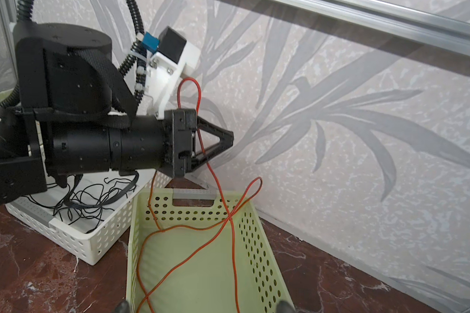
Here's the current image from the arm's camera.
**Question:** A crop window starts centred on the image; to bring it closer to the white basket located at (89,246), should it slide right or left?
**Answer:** left

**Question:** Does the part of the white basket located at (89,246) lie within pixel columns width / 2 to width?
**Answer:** no

